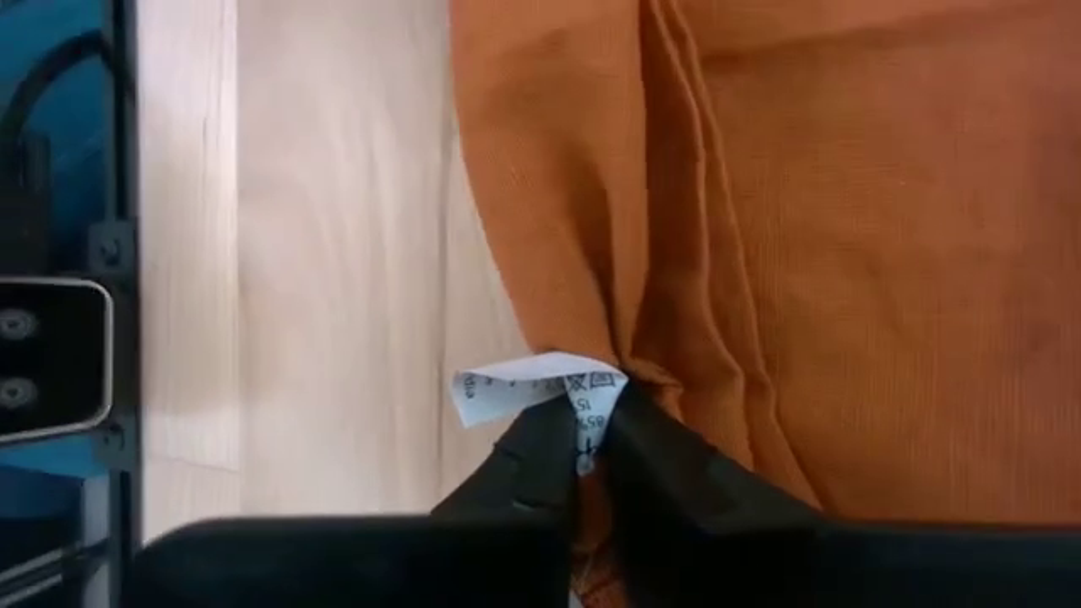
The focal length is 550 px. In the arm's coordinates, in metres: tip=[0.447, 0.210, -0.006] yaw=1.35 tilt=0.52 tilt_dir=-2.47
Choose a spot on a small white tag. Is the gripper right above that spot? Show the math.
Small white tag: pixel (539, 392)
Going straight down, the gripper lands at: (595, 398)
Gap right in the image ≈ -0.004 m
Gap up in the image ≈ 0.004 m
Image right, in the arm's axes = (cos(yaw), sin(yaw)) = (cos(1.35), sin(1.35)) = (0.219, 0.976)
Image up, in the arm's axes = (-sin(yaw), cos(yaw)) = (-0.976, 0.219)
Move = gap right * image right + gap up * image up = -0.004 * (0.219, 0.976) + 0.004 * (-0.976, 0.219) = (-0.005, -0.003) m
Goal = tip + move = (0.447, 0.210) + (-0.005, -0.003) = (0.442, 0.207) m
Length of the move = sqrt((-0.005)^2 + (-0.003)^2) = 0.006 m
Lined up (within 0.02 m)? 0.006 < 0.02, so yes
